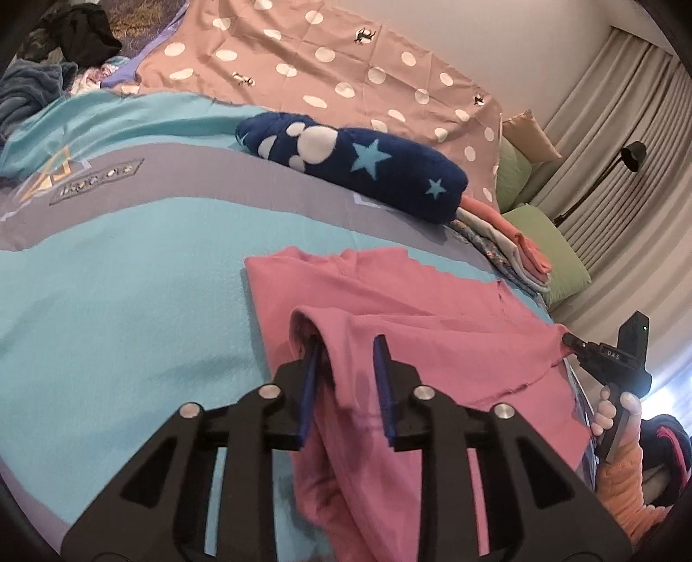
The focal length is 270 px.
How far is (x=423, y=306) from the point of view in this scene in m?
0.230

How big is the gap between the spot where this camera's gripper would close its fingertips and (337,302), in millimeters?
51

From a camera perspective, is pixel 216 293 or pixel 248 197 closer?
pixel 216 293

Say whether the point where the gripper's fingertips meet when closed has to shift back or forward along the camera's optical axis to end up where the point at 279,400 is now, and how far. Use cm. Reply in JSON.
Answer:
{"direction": "back", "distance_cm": 5.7}

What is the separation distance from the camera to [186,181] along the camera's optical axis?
0.713ft

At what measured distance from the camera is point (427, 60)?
811mm

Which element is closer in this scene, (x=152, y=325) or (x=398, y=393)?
(x=398, y=393)

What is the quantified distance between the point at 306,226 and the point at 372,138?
195 millimetres

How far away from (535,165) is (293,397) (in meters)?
1.788

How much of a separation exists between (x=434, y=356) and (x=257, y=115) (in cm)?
44.0

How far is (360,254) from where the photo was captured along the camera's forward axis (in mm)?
237

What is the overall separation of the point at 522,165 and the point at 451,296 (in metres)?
1.373

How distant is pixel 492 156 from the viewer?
1.030 meters

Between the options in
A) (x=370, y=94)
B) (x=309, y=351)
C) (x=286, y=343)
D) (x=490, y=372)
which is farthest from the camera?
(x=370, y=94)

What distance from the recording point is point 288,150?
0.359 meters

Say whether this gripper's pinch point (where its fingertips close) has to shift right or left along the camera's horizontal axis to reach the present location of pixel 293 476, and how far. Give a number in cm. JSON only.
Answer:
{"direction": "left", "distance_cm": 2.6}

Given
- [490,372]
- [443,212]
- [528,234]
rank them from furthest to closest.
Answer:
[528,234] → [443,212] → [490,372]

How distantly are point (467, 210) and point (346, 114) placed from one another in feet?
1.394

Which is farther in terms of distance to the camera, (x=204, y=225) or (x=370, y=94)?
(x=370, y=94)

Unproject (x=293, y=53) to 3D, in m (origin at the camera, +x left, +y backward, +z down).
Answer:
(0.172, -0.624, -0.711)

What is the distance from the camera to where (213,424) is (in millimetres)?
64

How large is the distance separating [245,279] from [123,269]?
0.093m

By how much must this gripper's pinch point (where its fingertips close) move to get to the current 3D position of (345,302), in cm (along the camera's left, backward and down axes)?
(0.1, -5.2, -1.6)

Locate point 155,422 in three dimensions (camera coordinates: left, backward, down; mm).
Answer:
(95, -91, 74)

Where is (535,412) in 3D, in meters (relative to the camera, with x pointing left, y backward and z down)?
(-0.201, -0.203, 0.147)

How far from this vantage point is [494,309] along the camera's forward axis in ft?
0.987

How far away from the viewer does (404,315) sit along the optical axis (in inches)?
7.76
